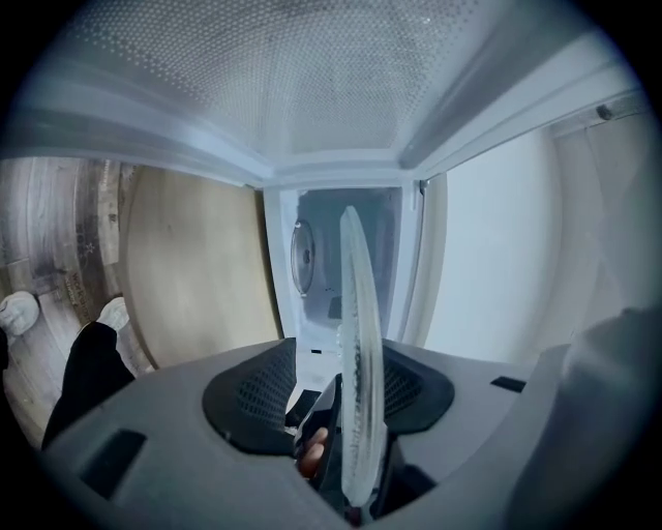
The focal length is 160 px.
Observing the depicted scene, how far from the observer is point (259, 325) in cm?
25.1

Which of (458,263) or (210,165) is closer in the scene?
(210,165)

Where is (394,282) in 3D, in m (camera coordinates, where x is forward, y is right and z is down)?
(0.241, 0.103, 0.031)

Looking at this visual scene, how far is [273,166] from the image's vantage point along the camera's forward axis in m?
0.153

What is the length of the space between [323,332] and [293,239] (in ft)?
0.687

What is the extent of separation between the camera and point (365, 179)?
0.623ft

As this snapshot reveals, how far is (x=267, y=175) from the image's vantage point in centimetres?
16.1

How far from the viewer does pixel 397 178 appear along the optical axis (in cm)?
17.9

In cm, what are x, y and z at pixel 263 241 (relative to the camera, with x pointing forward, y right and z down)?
(25.7, -11.8, -3.7)

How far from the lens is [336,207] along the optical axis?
443 millimetres

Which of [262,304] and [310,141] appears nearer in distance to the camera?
[310,141]

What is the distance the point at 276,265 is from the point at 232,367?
202 mm

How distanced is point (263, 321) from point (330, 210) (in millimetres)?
346

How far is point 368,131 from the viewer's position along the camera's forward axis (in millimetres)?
99

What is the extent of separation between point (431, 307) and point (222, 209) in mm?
1184

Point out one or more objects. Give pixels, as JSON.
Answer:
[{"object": "plate", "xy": [356, 341]}]

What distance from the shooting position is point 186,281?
0.120 metres
